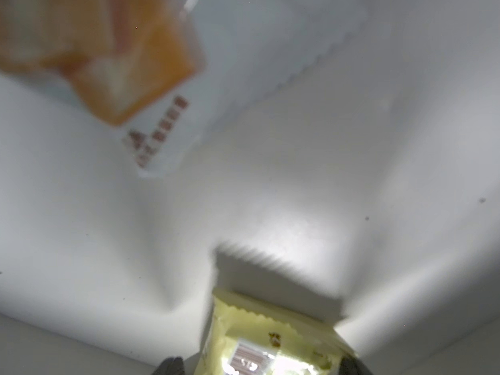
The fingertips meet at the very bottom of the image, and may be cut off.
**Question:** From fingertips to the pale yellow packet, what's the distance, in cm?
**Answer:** The pale yellow packet is 1 centimetre away.

